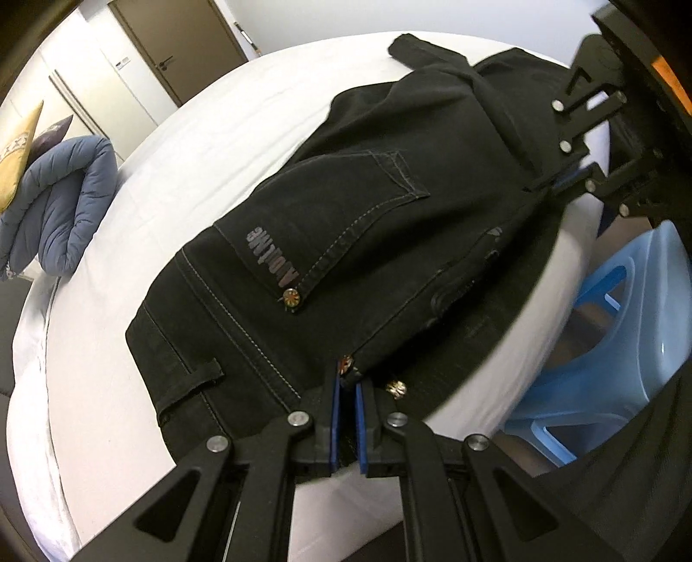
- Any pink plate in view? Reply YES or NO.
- NO
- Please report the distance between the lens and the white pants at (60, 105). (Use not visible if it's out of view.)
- not visible
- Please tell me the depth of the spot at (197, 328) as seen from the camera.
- Roughly 146mm
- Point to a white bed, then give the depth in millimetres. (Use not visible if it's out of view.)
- (216, 143), 410mm
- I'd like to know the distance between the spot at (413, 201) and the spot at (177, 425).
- Roughly 201mm
